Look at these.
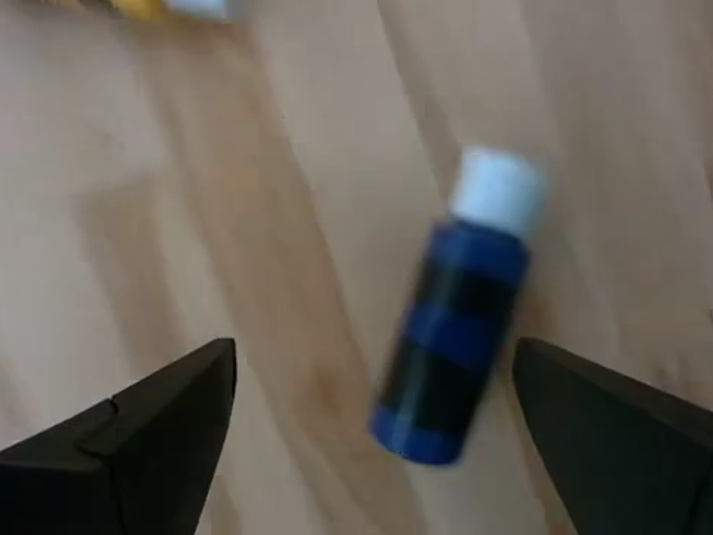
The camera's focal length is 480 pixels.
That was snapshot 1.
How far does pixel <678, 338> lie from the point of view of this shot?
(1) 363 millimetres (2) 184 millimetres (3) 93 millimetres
2
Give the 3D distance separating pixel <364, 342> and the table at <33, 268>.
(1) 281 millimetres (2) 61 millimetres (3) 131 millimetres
3
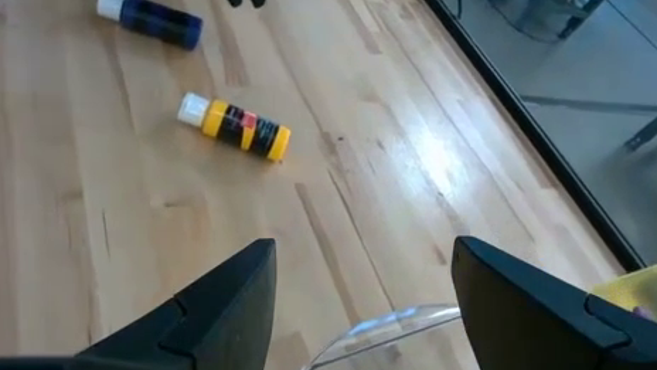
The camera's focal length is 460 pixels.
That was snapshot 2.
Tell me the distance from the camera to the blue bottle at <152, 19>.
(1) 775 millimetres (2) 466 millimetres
2
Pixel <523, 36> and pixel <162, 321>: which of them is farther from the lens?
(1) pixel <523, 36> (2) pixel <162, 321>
1
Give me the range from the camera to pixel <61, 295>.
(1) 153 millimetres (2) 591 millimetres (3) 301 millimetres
3
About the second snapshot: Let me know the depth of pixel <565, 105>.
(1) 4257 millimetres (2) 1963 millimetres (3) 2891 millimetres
3
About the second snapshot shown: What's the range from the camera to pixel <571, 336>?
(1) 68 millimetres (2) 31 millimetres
1
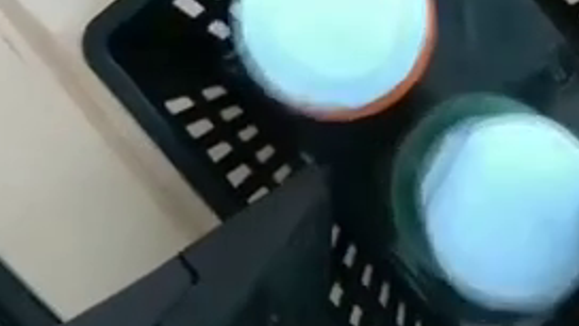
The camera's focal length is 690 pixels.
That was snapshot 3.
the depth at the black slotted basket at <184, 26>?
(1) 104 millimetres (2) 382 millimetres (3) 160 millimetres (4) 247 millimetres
3
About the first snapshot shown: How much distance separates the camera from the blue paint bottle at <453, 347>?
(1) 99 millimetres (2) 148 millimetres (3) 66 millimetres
2
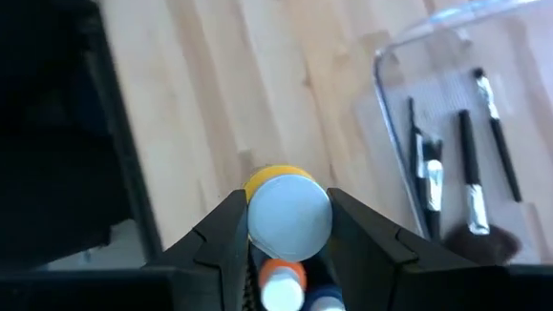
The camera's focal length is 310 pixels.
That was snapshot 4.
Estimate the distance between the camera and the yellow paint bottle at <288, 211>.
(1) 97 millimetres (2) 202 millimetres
1
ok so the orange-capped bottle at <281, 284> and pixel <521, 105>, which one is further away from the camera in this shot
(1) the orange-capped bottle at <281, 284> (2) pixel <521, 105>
2
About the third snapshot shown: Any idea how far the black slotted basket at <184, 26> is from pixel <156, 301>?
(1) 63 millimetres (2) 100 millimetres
2
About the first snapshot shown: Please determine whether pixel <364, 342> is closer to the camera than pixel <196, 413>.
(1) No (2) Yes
1
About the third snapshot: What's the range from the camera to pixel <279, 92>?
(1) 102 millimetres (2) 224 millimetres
1
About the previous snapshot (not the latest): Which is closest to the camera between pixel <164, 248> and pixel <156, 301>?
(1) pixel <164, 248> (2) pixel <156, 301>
2
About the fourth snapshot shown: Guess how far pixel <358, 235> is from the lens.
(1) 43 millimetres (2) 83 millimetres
2
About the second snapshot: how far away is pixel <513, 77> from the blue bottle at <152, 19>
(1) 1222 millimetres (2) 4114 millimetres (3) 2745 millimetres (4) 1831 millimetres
3
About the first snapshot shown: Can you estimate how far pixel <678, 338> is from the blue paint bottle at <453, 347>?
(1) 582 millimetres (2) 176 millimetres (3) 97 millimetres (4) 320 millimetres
3
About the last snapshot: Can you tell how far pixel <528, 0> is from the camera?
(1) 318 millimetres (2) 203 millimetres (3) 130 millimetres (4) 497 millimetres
1
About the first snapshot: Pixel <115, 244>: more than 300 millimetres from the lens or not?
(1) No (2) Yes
1
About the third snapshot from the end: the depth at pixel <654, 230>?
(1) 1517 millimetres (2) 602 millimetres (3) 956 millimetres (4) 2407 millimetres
4
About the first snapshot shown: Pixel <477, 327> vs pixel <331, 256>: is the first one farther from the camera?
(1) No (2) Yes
1
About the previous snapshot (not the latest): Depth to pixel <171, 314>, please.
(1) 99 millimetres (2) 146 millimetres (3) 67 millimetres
3
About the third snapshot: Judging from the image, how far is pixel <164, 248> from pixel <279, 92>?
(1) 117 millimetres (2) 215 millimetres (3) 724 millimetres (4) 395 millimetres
1
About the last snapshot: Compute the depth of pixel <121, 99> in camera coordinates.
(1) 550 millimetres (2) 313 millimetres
2
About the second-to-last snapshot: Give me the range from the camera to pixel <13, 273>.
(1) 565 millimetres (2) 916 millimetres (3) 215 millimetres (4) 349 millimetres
3
